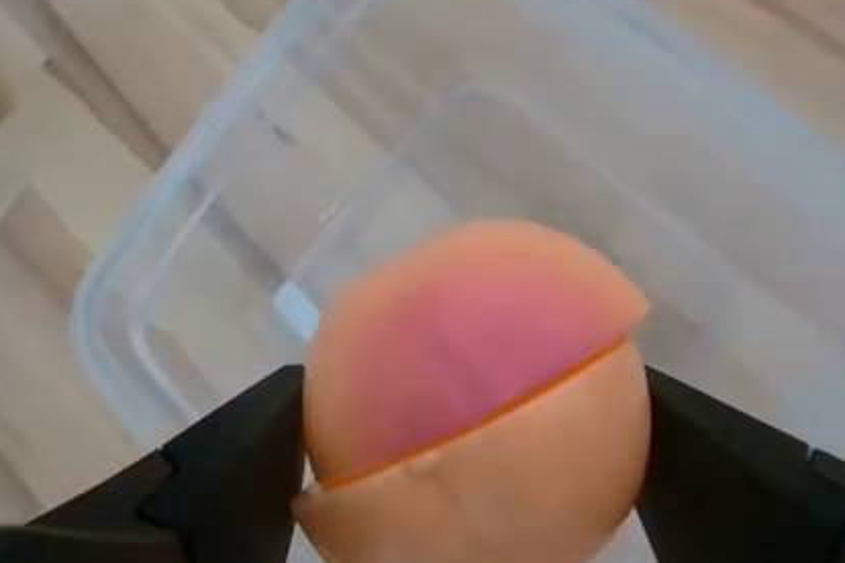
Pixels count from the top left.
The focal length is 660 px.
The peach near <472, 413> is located 1.2 in from the end effector's fingertips.
